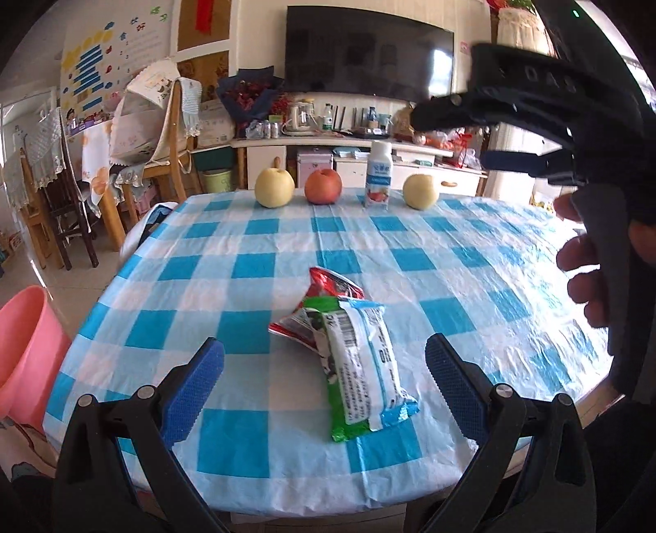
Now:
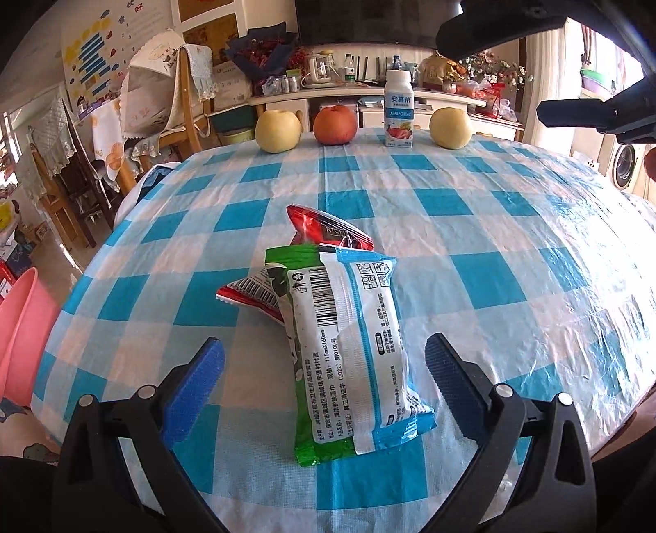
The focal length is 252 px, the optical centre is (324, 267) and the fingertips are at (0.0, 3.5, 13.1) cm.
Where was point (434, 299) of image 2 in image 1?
[410, 331]
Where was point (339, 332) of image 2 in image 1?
[358, 350]
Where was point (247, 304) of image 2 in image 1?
[290, 336]
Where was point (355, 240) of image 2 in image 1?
[353, 291]
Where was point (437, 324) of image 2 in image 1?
[412, 348]
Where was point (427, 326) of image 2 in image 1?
[406, 350]
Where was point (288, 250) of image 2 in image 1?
[318, 300]
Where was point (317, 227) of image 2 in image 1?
[330, 283]
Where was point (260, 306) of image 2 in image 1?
[298, 337]
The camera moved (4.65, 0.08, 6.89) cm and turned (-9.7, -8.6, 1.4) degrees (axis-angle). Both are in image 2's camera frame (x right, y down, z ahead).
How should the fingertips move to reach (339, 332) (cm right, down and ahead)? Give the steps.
Same point in image 1: (358, 350)
Lens distortion: small
With the camera's turn undone = (358, 350) rotated by (9.7, 8.6, -1.4) degrees = (397, 305)
Parallax in x = 397 - 339 = 58 px
Pixels from centre = 397 - 324 = 73 px
Depth = (focal length * move right - pixels from centre * move ahead) / parallax = (252 * 4.65 - 73 * 6.89) / 58 = (1171.8 - 502.97) / 58 = 668.83 / 58 = 11.5 cm
Right of the camera = (x - centre x) * depth / focal length = (339 - 324) * 11.5 / 252 = 0.7 cm
Down from the camera = (y - centre y) * depth / focal length = (332 - 267) * 11.5 / 252 = 3.0 cm
From the fingertips = (right, down, depth) - fingertips = (0.7, 3.0, 11.5) - (0.0, 3.5, 13.1) = (0.7, -0.5, -1.6) cm
Is that point where the fingertips would close? yes
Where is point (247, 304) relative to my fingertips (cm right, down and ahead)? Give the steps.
Same point in image 1: (290, 336)
Lens distortion: small
With the camera's turn undone = (290, 336) rotated by (9.7, 8.6, -1.4) degrees = (330, 292)
Parallax in x = 330 - 247 = 83 px
Pixels from centre = 330 - 324 = 6 px
Depth = (focal length * move right - pixels from centre * move ahead) / parallax = (252 * 4.65 - 6 * 6.89) / 83 = (1171.8 - 41.34) / 83 = 1130.46 / 83 = 13.6 cm
Right of the camera = (x - centre x) * depth / focal length = (247 - 324) * 13.6 / 252 = -4.2 cm
Down from the camera = (y - centre y) * depth / focal length = (304 - 267) * 13.6 / 252 = 2.0 cm
From the fingertips = (right, down, depth) - fingertips = (-4.2, 2.0, 13.6) - (0.0, 3.5, 13.1) = (-4.2, -1.5, 0.5) cm
Is that point where the fingertips would close? maybe
